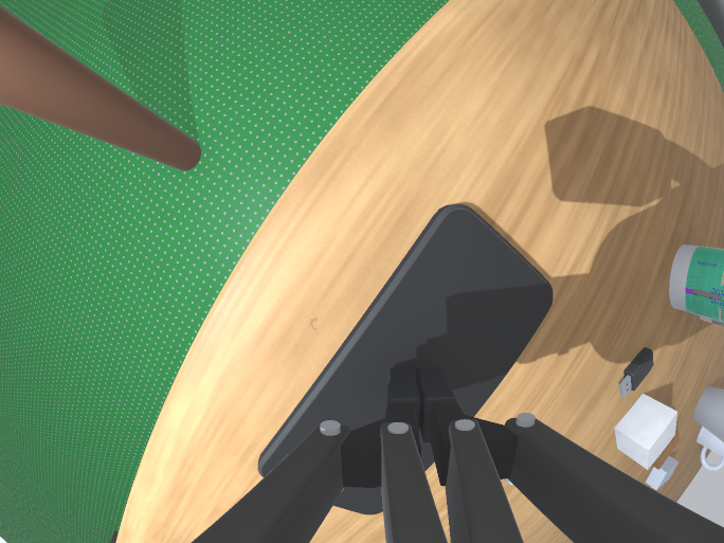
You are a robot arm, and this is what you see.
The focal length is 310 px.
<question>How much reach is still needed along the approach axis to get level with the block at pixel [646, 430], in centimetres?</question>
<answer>around 4.0 cm</answer>
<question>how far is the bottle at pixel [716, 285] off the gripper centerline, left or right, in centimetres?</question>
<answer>right by 20.6 cm</answer>
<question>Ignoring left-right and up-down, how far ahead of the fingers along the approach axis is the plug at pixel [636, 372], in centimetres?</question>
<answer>around 4.4 cm</answer>
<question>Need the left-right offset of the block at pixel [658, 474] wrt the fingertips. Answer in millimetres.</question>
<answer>right by 314 mm</answer>
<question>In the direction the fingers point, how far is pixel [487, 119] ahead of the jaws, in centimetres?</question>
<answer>around 0.9 cm</answer>
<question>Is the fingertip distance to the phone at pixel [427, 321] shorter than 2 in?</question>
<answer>yes</answer>
